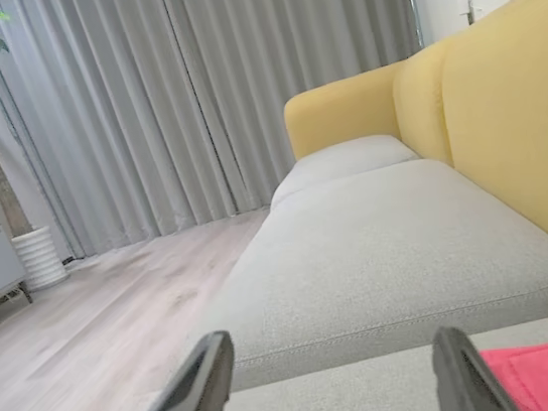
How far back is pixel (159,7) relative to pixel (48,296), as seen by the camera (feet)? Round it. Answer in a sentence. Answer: The gap is 2 feet.
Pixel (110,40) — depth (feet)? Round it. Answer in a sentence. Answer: Its depth is about 12 feet.
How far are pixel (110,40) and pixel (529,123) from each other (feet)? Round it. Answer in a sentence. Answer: It's about 11 feet.
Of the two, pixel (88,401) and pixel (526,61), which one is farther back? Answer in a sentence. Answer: Pixel (88,401) lies farther out.
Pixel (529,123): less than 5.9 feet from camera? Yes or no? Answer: yes
